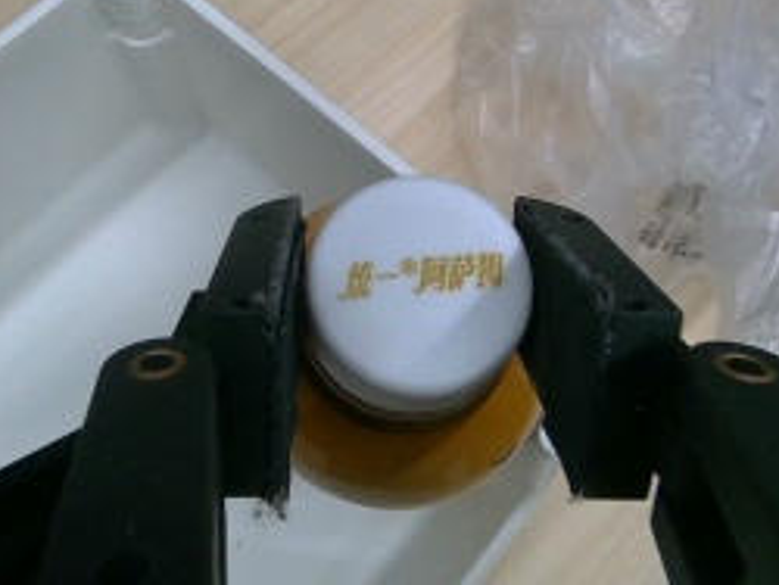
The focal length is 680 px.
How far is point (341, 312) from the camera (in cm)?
8.4
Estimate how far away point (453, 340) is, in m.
0.082
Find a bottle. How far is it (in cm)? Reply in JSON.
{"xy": [419, 409], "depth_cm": 8.5}
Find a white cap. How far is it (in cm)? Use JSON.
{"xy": [419, 275], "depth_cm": 8.5}
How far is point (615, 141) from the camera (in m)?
0.233
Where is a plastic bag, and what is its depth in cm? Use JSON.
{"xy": [730, 73], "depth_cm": 21.2}
